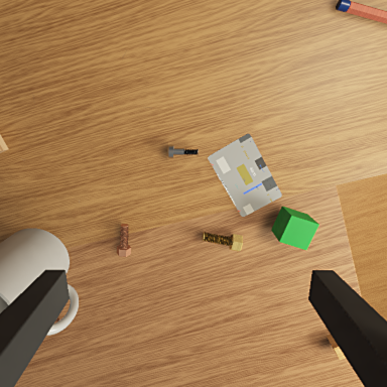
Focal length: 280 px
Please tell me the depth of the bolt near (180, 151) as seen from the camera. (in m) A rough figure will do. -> Estimated at 0.31 m.
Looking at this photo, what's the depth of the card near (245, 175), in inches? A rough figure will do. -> Looks like 13 in.
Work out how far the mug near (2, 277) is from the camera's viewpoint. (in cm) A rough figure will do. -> It's about 26 cm away.
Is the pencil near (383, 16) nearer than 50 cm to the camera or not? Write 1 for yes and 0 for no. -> 1
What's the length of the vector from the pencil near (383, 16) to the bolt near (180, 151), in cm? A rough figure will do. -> ~24 cm
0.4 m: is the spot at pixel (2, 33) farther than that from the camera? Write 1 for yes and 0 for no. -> 0
